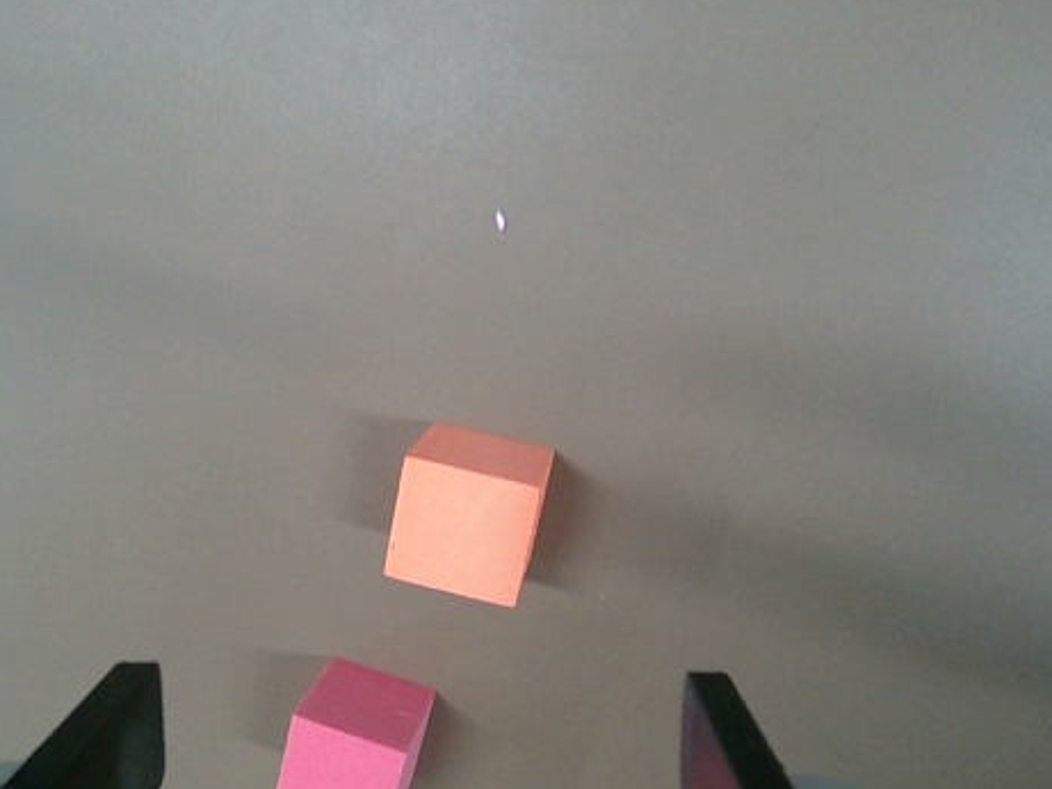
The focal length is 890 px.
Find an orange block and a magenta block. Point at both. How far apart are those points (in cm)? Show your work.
Orange block: pixel (466, 511), depth ≈ 39.3 cm
Magenta block: pixel (352, 751), depth ≈ 43.4 cm
Difference across the image ≈ 13.7 cm
Depth difference = 43.4 - 39.3 = 4.1 cm
Straight-line distance = sqrt(difference across the image^2 + depth difference^2) = sqrt(13.7^2 + 4.1^2) = 14.3 cm
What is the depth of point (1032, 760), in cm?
43.0
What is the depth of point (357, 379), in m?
0.451
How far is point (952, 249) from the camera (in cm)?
38.8
